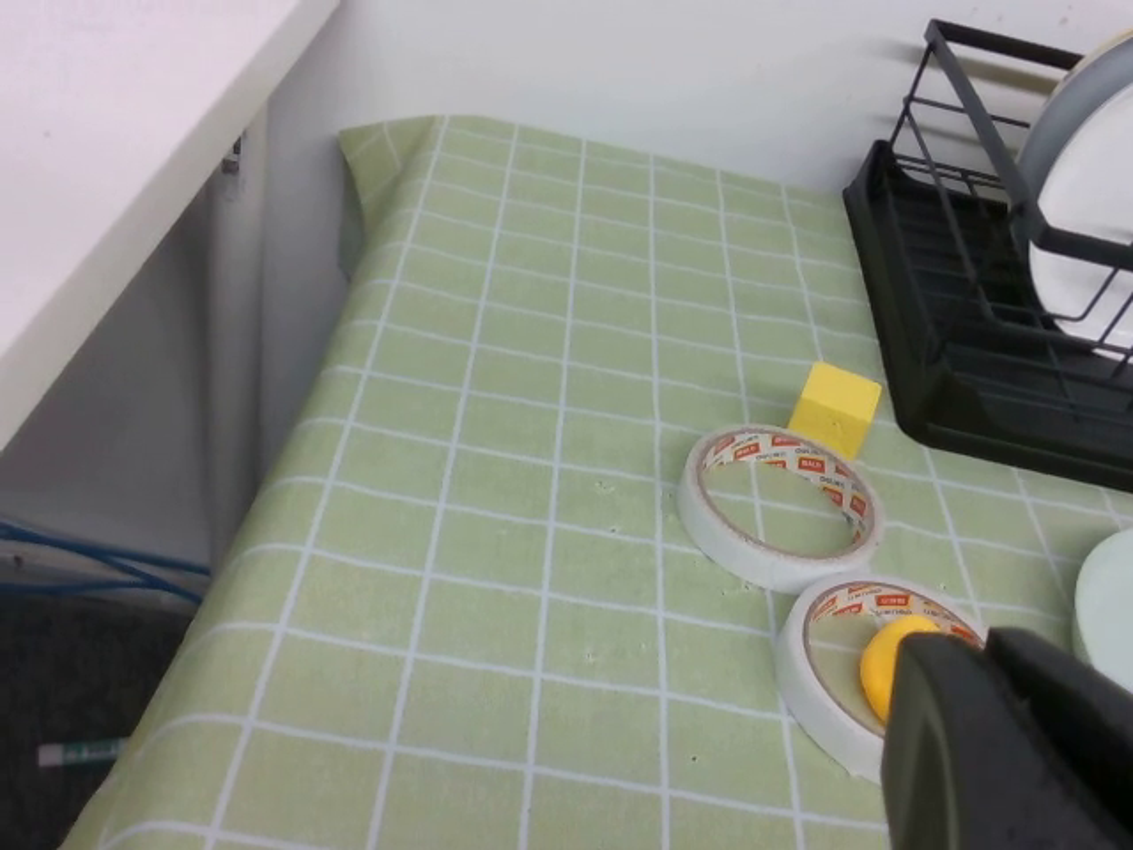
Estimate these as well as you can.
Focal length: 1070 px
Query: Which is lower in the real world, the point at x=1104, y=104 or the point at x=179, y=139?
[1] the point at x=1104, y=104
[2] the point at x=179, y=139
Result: 2
